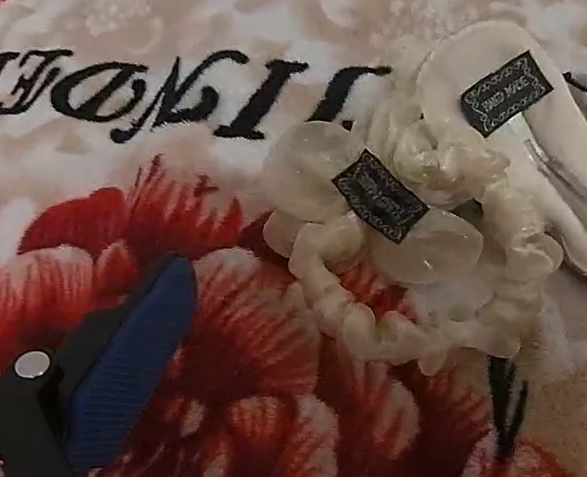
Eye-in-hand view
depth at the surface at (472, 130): 6.0 inches
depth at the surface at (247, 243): 6.5 inches
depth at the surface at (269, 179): 6.5 inches
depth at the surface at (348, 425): 5.0 inches
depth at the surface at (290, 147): 6.5 inches
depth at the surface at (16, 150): 8.3 inches
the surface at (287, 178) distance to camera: 6.3 inches
